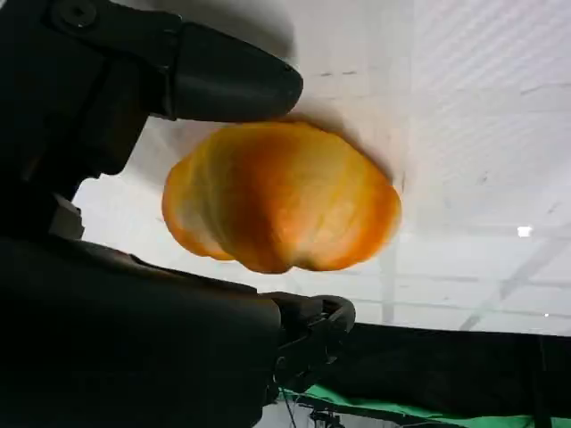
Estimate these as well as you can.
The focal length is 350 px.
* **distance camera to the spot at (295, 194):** 11.3 centimeters
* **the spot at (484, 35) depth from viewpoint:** 8.9 centimeters
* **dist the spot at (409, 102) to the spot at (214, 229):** 7.9 centimeters
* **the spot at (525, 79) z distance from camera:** 9.9 centimeters
